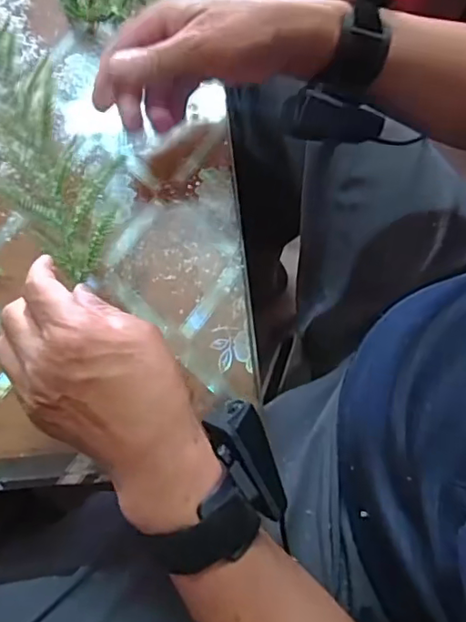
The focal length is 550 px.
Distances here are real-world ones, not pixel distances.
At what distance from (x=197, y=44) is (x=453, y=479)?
30.4 centimetres

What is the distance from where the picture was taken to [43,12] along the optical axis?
46.4 cm

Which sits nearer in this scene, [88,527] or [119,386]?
[119,386]

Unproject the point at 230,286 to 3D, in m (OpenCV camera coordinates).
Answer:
(-0.002, -0.020, 0.424)

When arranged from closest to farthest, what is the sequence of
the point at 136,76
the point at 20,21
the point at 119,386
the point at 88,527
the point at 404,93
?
the point at 119,386 → the point at 136,76 → the point at 404,93 → the point at 20,21 → the point at 88,527

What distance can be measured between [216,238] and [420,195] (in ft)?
0.722

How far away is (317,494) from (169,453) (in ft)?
0.761

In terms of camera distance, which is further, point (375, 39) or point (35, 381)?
point (375, 39)

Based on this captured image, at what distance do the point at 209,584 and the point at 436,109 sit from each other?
337 millimetres

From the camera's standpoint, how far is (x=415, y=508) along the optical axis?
0.376 metres

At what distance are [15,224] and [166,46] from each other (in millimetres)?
190

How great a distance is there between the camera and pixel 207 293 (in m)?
0.421

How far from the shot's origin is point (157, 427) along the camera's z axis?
299mm

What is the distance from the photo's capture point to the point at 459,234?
53.8 cm

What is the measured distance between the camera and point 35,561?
51.0 cm

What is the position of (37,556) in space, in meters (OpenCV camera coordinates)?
(-0.178, 0.220, 0.514)

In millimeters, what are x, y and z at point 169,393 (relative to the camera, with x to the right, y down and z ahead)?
(-35, 44, 303)

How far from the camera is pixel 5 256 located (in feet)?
1.382

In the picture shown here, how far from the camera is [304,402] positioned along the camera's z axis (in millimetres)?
536

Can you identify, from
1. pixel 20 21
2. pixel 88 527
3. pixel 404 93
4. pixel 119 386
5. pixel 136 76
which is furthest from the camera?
pixel 88 527

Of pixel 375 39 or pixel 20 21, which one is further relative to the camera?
pixel 20 21

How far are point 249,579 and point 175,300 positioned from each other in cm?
19.3

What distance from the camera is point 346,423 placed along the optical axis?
46.9 cm
